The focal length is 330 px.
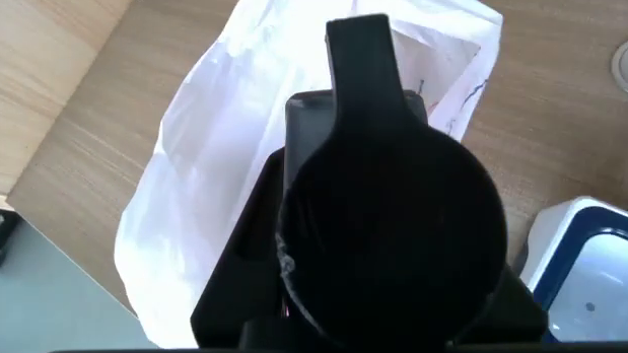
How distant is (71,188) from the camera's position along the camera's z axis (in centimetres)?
38.4

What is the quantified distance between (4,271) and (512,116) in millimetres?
1795

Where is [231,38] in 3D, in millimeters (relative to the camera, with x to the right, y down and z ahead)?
(-72, -122, 290)

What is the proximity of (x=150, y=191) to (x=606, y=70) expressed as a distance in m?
0.39

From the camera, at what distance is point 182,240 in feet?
0.92

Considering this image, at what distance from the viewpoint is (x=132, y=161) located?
0.37 m

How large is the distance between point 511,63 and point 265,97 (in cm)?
22.2

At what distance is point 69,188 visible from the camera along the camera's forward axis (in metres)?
0.38

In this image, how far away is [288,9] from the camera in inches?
10.39

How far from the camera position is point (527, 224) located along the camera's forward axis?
24.2cm

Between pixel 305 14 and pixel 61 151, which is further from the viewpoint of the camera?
pixel 61 151

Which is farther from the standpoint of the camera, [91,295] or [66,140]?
[91,295]

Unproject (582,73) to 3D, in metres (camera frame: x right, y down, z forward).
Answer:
(0.221, -0.085, 0.270)

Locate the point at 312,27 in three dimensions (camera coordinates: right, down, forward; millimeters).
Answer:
(-1, -124, 276)

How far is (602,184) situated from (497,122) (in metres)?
0.08

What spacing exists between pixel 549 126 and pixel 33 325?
1.63m

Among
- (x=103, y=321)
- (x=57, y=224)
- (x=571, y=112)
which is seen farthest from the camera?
(x=103, y=321)

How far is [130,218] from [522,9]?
1.283 ft

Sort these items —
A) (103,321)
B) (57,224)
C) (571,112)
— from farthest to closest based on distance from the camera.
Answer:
(103,321) → (57,224) → (571,112)

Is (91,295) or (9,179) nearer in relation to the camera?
(9,179)

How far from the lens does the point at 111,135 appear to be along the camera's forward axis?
39.6 cm

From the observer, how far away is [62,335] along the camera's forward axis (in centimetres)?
115.5

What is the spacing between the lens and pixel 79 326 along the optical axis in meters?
1.15
